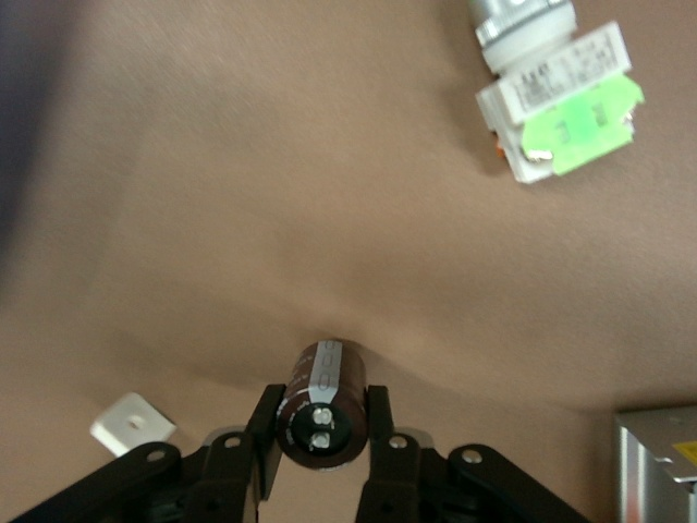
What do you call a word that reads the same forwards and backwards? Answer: A word that reads the same both ways is called a palindrome.
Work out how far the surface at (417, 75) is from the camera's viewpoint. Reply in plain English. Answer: The surface at (417, 75) sits about 14.8 centimetres away.
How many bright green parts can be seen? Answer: One
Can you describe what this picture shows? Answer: A black gripper holds a dark brown cylinder with a grey stripe and two metal terminals on its end, above a plain tan surface. A white and bright green part with a metallic end lies at the upper right, and a small white piece with a hole sits at the lower left. Part of a silver metal box with a yellow label shows at the lower right edge.
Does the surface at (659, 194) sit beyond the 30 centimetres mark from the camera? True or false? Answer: False.
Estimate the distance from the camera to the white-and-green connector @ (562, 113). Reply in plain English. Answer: I'd say 11.7 centimetres.
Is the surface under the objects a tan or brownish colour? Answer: Yes, the surface is tan.
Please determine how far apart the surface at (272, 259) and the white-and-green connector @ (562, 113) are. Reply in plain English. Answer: ~11.1 centimetres
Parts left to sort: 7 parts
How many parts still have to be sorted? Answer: 7 parts
